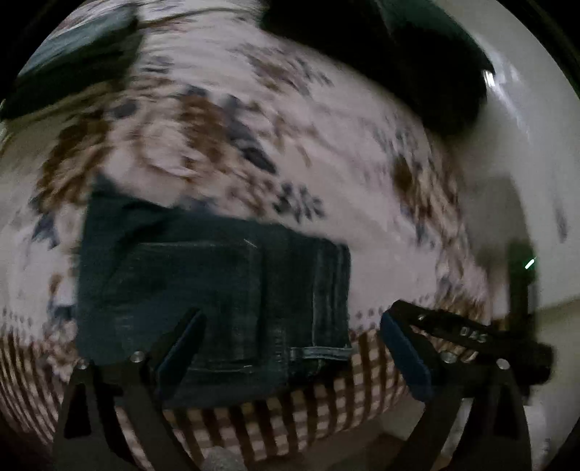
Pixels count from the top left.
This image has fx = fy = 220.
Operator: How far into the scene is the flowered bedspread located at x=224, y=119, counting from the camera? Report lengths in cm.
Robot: About 26.1 centimetres.
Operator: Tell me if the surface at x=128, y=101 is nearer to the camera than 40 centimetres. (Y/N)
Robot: Y.
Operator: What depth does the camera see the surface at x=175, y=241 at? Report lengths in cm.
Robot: About 18.1 centimetres.
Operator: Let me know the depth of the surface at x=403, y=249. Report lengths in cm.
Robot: About 32.0 centimetres.
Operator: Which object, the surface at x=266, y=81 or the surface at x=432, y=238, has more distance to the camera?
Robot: The surface at x=432, y=238.
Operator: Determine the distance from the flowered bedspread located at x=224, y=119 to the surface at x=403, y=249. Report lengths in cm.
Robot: About 32.8 centimetres.
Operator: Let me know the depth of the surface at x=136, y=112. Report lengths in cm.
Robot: About 20.9 centimetres.
